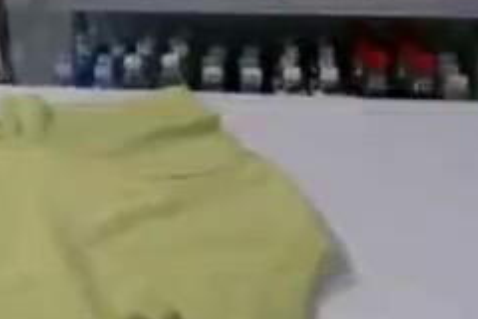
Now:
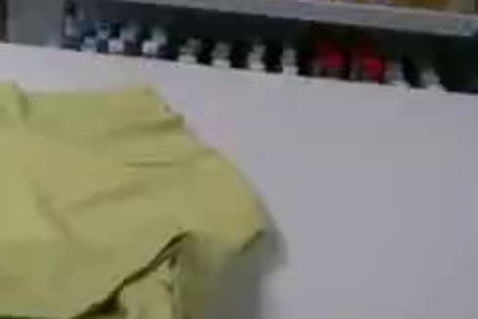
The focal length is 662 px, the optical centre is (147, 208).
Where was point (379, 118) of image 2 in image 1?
out of view
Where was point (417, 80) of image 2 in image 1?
[475, 72]
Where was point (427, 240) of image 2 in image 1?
out of view
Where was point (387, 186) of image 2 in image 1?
out of view
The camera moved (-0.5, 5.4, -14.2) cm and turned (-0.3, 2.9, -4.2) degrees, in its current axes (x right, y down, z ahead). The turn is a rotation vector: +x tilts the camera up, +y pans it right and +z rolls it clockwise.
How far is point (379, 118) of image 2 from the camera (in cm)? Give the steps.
In image 1: out of view, so can't triangulate
Depth by eye ≈ 53.9 cm
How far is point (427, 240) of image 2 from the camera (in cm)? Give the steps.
In image 1: out of view, so can't triangulate
Depth by eye ≈ 37.5 cm
